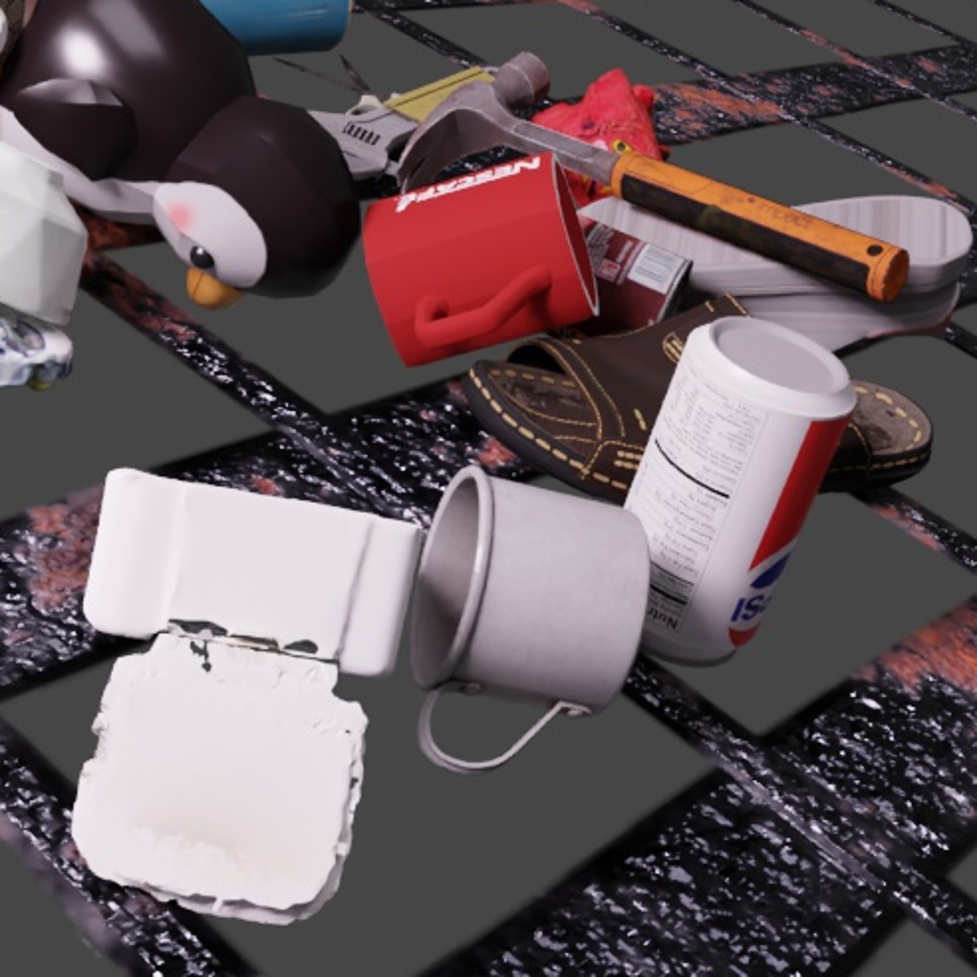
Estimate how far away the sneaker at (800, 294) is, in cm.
104.0
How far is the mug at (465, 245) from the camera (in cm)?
88.3
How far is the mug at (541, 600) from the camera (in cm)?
67.3
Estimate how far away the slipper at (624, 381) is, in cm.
89.0
